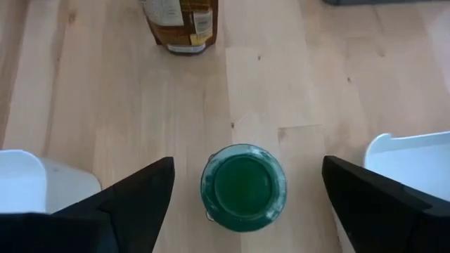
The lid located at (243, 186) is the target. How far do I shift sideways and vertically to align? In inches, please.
0.1 in to the left; 0.5 in down

